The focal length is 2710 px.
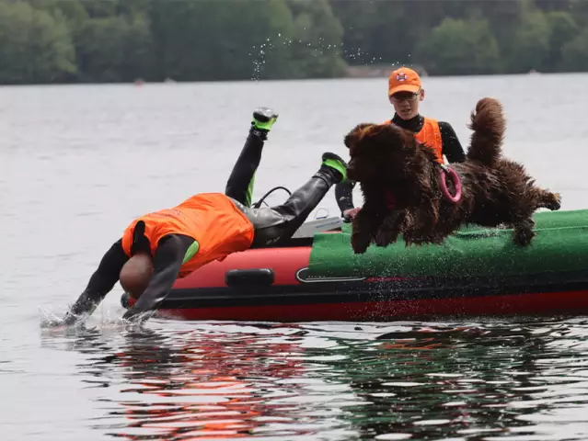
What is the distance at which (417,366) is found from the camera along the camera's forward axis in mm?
16937

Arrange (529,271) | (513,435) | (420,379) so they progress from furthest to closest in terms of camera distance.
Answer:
(529,271), (420,379), (513,435)

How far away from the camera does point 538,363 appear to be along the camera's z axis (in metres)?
16.9

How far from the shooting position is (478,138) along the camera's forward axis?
728 inches

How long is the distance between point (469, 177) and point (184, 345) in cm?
249

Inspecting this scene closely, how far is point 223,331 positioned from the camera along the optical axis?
1995cm

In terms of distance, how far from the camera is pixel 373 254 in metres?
19.8

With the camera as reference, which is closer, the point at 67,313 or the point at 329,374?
the point at 329,374

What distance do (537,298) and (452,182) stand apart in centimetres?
270

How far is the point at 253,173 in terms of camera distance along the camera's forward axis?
20734 millimetres

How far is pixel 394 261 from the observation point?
19797 millimetres

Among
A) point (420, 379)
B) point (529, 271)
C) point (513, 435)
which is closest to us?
point (513, 435)

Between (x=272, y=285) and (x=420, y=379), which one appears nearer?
(x=420, y=379)

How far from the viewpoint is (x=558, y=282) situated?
1970 cm

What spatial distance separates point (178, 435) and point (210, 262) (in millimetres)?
6447

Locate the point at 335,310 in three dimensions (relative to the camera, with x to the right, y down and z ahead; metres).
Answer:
(0.31, 0.67, 20.19)

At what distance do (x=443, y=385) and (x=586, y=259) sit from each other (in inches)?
159

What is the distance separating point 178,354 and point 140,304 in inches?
18.3

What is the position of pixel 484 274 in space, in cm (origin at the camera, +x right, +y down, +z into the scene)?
(138, 39, 1972)

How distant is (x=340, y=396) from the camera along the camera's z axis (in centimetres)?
1539

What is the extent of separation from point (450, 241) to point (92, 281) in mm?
2614

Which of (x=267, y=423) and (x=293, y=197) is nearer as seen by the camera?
(x=267, y=423)

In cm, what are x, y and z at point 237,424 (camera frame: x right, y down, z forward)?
(-30, 108, 1432)
